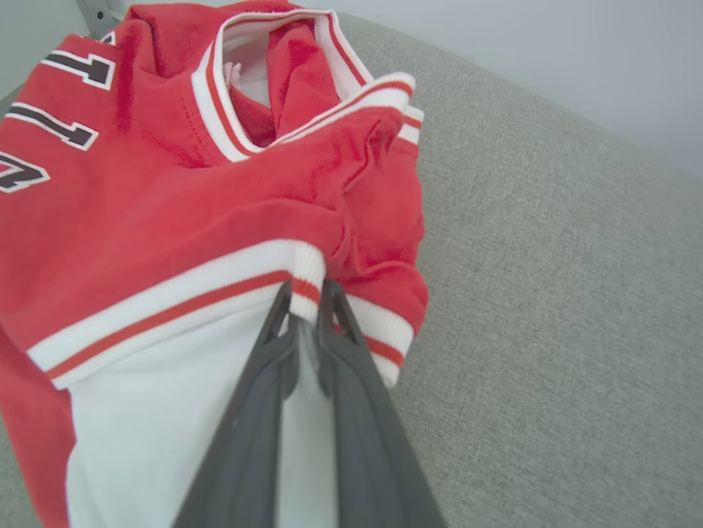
Between the garment at pixel (165,205) and the gray cushion at pixel (570,309), how much farther out is the latter, in cm? Format: JSON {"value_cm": 6.4}
is the spot at pixel (443,461) behind the spot at pixel (367,152) depth-wise
Format: JSON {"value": true}
what is distance of the spot at pixel (659,327) to the camera
I need it in cm. Format: JSON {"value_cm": 18.4}
distance from camera to the spot at pixel (162,262), in cm? Format: JSON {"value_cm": 10.5}
How far into the scene is the spot at pixel (40,499), counting from the camera, in cm? Format: JSON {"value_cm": 11.0}
